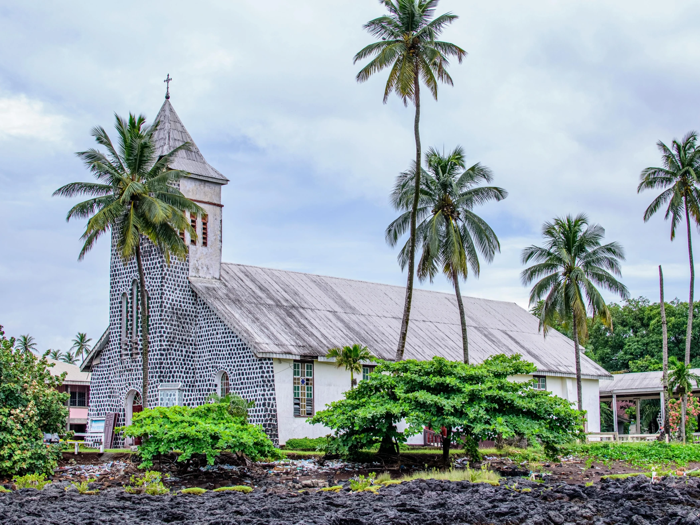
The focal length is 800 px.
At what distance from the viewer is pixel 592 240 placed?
39.7 metres

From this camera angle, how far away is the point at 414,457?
2493 centimetres

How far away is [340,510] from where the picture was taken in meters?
15.1

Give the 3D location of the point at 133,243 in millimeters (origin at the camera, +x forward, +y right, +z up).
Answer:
(28393, -7740, 681)

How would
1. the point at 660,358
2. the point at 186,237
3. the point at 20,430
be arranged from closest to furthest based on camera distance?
the point at 20,430
the point at 186,237
the point at 660,358

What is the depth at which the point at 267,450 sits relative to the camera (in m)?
21.4

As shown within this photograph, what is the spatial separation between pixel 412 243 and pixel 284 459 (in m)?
10.0

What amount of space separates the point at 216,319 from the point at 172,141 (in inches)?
321

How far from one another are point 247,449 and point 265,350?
296 inches

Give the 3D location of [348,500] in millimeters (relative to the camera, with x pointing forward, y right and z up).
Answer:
(16438, -21, -4904)

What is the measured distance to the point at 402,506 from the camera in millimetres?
15237

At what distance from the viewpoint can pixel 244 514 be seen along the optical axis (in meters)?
15.1

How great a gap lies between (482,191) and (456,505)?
2074 cm

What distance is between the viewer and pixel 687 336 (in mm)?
40672

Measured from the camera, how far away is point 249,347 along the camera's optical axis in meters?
28.8

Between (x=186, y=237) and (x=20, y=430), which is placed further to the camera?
(x=186, y=237)

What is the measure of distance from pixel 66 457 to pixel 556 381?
86.2 feet

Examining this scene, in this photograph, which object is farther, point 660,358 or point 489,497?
point 660,358

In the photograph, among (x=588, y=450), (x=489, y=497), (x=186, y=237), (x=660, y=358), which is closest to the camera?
(x=489, y=497)

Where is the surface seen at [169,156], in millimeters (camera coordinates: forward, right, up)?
(29996, -6821, 3978)

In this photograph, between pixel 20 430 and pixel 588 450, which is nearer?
pixel 20 430

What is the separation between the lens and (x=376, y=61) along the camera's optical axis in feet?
97.1

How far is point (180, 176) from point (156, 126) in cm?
206
